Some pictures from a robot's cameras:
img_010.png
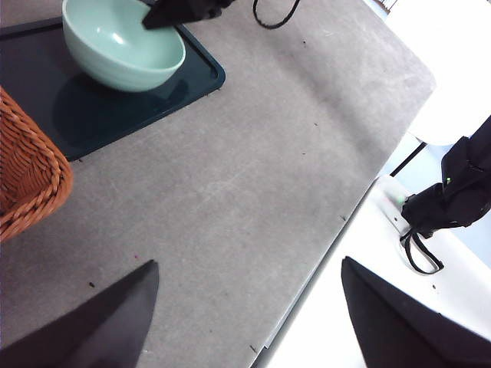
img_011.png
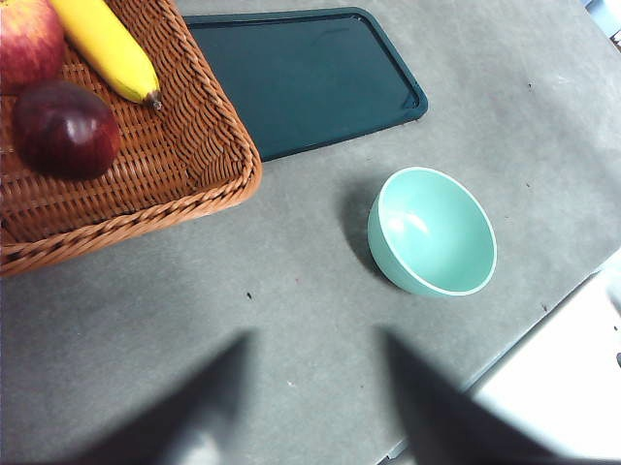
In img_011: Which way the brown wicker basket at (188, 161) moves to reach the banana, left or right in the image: left.
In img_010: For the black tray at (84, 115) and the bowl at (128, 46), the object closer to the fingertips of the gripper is the black tray.
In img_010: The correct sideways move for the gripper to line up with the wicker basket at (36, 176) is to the left.
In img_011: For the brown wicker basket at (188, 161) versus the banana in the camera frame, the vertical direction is down.
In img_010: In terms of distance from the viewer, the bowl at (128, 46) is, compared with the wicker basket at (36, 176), farther.
